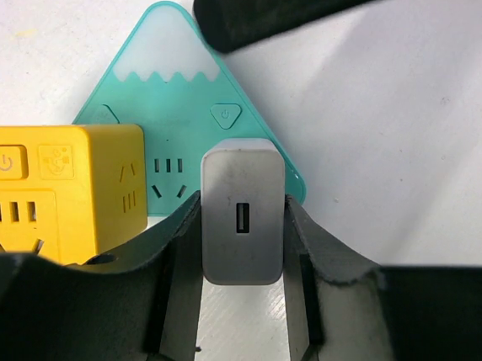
If you trim the photo inward from its left edge, which gets cut off first, the white charger block at <243, 171> or the yellow cube at <69, 199>? the yellow cube
Measuring the yellow cube at <69, 199>'s sideways offset from the gripper along the camera's left-to-right axis, is it positive or negative? negative
